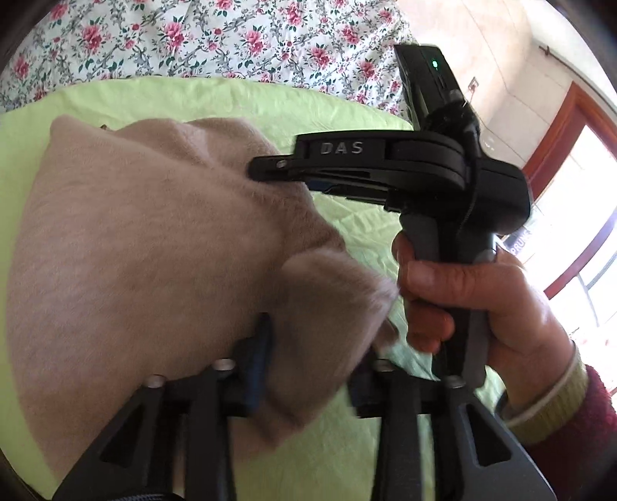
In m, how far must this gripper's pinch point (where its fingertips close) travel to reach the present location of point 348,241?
0.12

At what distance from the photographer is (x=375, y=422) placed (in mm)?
120

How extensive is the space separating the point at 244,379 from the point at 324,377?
3.3 cm

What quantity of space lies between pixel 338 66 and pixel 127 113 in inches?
16.70

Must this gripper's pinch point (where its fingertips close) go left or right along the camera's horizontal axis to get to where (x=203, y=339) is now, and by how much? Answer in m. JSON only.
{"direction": "left", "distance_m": 0.051}

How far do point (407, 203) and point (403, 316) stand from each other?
11.4 centimetres

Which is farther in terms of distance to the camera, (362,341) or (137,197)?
(137,197)

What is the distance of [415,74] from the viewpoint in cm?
8.9

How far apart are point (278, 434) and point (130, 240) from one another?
5.28 inches

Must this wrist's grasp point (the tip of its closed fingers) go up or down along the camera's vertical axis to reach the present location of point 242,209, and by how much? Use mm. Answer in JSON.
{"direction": "up", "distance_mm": 67}

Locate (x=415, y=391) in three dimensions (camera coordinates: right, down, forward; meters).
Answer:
(0.036, 0.043, 0.063)

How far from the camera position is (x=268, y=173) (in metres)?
0.15

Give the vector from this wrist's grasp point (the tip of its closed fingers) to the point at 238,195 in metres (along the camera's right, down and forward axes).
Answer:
(-0.043, -0.077, 0.017)

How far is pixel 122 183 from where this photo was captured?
0.400 feet

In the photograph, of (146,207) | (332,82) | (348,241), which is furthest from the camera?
(332,82)

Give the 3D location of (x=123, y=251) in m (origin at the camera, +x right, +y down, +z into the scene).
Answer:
(-0.103, -0.005, 0.108)

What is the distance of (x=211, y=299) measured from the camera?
12.1 cm

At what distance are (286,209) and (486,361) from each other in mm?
156

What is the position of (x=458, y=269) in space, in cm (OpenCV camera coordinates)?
(7.0, 0.4, 9.2)

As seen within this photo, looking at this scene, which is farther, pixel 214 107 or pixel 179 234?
pixel 214 107

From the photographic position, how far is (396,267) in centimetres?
22.8

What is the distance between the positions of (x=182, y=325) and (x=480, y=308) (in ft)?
0.49

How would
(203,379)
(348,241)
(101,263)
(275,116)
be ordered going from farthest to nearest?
(275,116), (348,241), (101,263), (203,379)

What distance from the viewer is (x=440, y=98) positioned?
0.275ft

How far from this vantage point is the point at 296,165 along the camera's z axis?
11.1 cm

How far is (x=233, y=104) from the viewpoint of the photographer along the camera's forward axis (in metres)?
0.29

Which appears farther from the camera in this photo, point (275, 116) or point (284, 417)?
point (275, 116)
